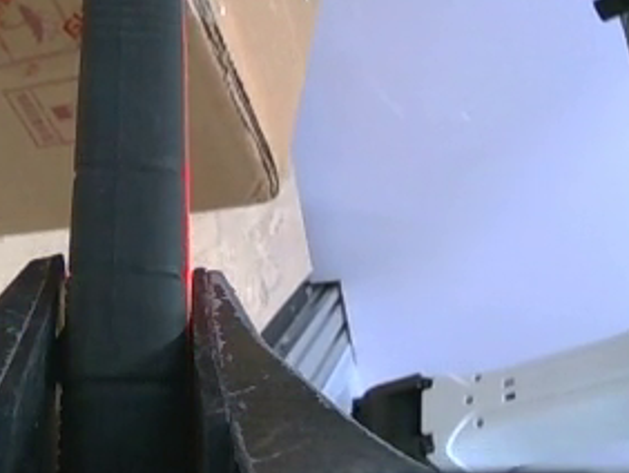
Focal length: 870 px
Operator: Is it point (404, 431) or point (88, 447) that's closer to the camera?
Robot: That would be point (88, 447).
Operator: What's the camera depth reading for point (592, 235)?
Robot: Close to 90.7 cm.
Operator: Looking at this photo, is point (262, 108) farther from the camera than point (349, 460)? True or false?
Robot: True
